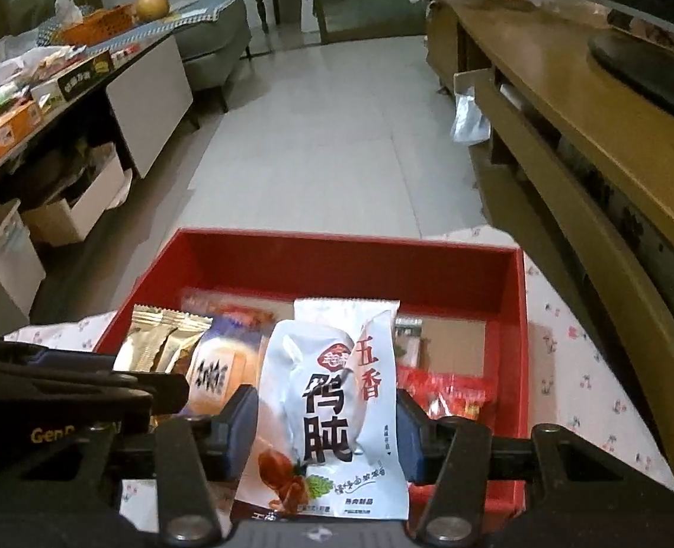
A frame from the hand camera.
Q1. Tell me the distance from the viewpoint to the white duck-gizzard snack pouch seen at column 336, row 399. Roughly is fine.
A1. 13 centimetres.

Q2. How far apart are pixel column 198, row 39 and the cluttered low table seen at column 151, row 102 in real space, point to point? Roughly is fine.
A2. 43 centimetres.

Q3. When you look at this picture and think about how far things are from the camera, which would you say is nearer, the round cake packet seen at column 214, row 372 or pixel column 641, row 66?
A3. The round cake packet seen at column 214, row 372.

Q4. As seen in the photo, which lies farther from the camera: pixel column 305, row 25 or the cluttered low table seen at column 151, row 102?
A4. Pixel column 305, row 25.

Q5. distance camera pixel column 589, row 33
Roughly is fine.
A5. 63 centimetres.

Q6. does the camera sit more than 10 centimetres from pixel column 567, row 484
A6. No.

